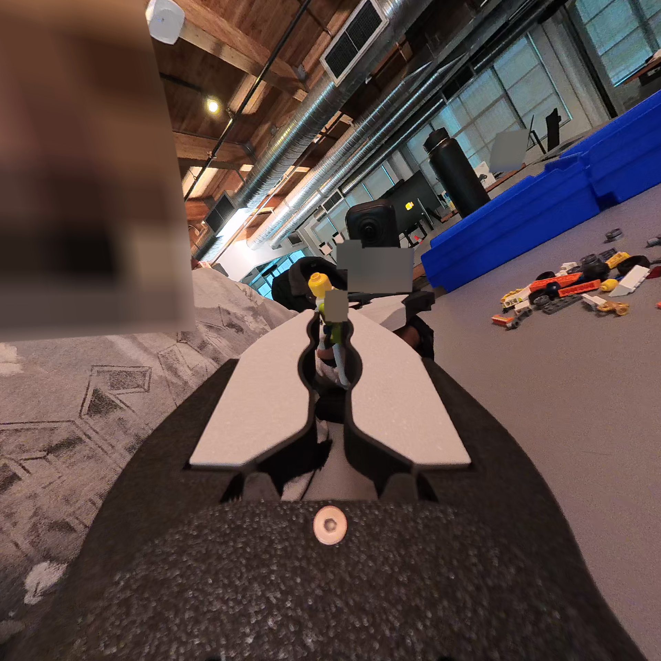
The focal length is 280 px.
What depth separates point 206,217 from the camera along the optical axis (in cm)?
436.0

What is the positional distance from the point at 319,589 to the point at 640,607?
0.14 m

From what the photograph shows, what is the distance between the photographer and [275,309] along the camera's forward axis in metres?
0.45

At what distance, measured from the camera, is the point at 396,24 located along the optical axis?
2760 mm

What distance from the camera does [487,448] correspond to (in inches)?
2.63

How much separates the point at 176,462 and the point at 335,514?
0.126 ft

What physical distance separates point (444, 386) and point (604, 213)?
1.888 ft

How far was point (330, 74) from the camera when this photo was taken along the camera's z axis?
296.3 centimetres

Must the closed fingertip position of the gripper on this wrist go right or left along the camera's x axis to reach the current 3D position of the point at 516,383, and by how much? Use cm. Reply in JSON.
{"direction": "right", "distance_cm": 15.9}

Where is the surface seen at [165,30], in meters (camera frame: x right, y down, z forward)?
(-1.096, -1.994, 1.841)

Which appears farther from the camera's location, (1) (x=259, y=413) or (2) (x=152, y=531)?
(1) (x=259, y=413)

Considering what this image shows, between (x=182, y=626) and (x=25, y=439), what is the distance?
24.4cm

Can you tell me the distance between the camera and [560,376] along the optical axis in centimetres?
21.4

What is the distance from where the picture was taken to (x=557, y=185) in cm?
45.3

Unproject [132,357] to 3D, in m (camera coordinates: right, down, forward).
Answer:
(-0.184, 0.025, 0.258)

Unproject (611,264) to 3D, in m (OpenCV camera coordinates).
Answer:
(0.297, -0.070, 0.293)

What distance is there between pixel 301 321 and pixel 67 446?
0.708 ft

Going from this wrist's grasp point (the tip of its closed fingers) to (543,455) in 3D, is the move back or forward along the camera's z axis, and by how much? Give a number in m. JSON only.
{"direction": "forward", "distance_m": 0.026}

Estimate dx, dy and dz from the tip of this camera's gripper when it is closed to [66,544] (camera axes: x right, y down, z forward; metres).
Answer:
(-0.171, 0.147, 0.035)

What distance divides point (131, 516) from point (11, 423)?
22.8 centimetres

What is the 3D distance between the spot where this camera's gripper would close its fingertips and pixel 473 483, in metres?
0.10

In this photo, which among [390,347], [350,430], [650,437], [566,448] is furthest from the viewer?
[566,448]

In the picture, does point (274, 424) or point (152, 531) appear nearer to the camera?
point (152, 531)

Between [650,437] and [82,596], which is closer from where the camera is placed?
[82,596]

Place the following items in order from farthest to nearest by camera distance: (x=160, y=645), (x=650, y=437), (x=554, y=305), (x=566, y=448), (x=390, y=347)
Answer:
(x=554, y=305)
(x=566, y=448)
(x=650, y=437)
(x=390, y=347)
(x=160, y=645)

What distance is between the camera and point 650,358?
182 mm

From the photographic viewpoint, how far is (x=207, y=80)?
116.76 inches
